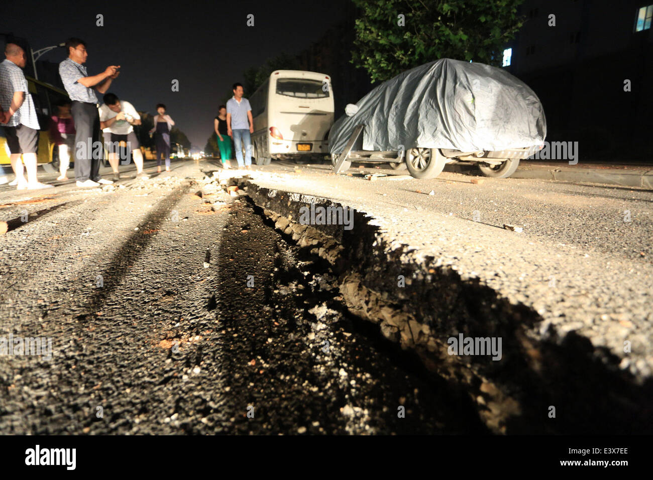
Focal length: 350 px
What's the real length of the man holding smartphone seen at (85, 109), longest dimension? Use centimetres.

About 186.2 centimetres, I think.

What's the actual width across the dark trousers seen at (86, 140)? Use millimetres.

Close to 311 millimetres.

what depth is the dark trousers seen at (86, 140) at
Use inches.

176.2 inches from the camera.

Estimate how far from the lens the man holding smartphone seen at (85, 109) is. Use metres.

4.427 metres.

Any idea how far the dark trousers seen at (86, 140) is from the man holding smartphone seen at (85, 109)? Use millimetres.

roughly 385 millimetres

